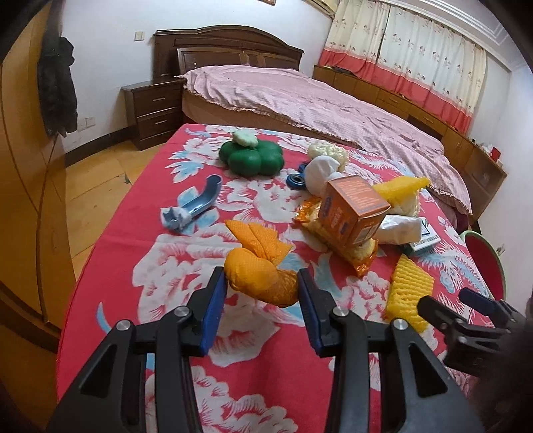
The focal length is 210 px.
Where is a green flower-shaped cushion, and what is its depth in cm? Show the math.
Position in the image: (263, 160)
Endpoints: (220, 159), (283, 157)
Apparent size = √((283 - 220)² + (159 - 157)²) = 63 px
Actual size ≈ 8.8 cm
Depth = focal length × actual size / apparent size = 210 × 8.8 / 63 = 29.3 cm
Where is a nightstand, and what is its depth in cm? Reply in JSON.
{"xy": [154, 115], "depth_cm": 123.0}
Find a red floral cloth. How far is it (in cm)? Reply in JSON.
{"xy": [262, 378], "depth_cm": 11.1}
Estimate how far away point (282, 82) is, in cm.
146.5
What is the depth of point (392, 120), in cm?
136.8
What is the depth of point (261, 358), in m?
0.122
